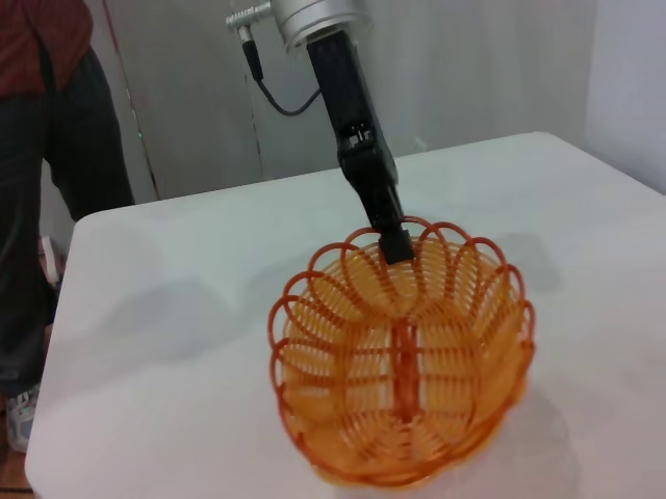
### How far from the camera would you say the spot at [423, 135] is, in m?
About 1.481 m

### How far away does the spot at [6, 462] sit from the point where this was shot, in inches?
About 53.0 in

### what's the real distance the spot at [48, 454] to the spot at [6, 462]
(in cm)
About 111.2 cm

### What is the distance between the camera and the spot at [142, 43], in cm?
About 170.5 cm

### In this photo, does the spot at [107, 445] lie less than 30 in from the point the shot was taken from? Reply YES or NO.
YES

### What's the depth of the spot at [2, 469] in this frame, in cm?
About 133.2 cm

